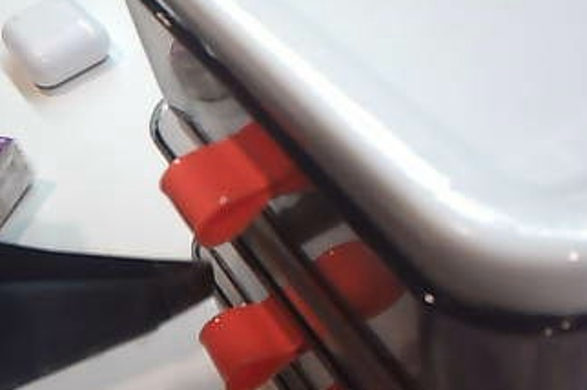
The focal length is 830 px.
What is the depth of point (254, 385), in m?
0.17
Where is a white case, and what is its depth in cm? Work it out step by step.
Pixel: (57, 41)
Opposite edges: (19, 59), (93, 19)
Apparent size = sqrt((93 - 19)**2 + (59 - 19)**2) = 84 px
Physical size ~ 4.0 cm
Depth = focal length * physical size / apparent size = 830 * 4.0 / 84 = 39.5 cm
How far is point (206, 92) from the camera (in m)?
0.16
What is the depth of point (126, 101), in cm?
37.8
